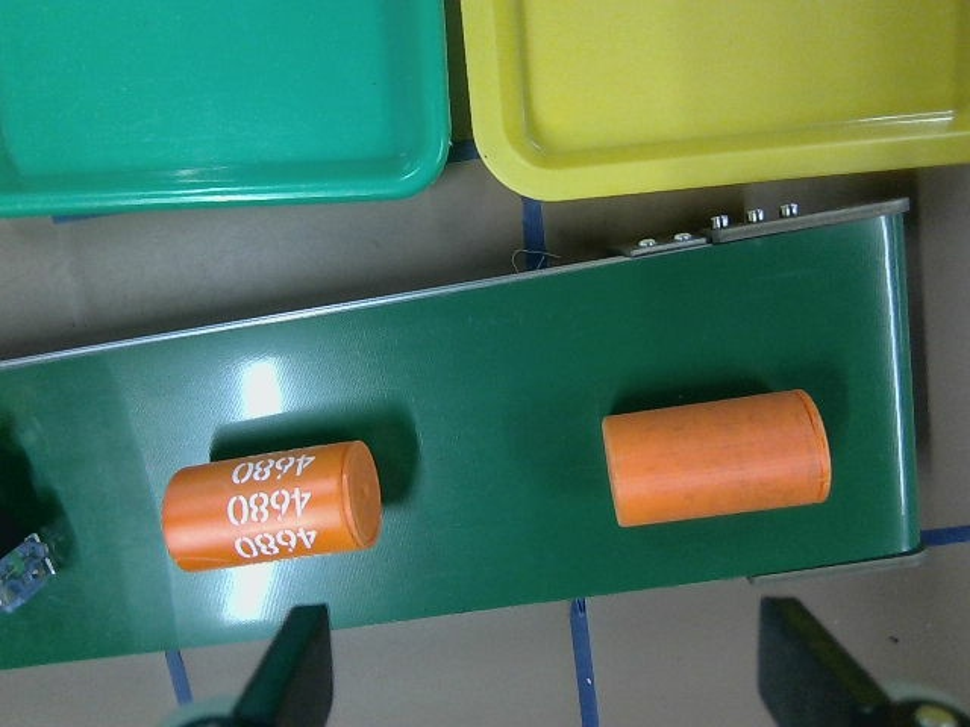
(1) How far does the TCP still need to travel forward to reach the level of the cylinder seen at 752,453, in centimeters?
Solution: Close to 11.5 centimeters.
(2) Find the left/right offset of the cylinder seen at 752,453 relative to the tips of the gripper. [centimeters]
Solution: 9.1 centimeters to the right, approximately.
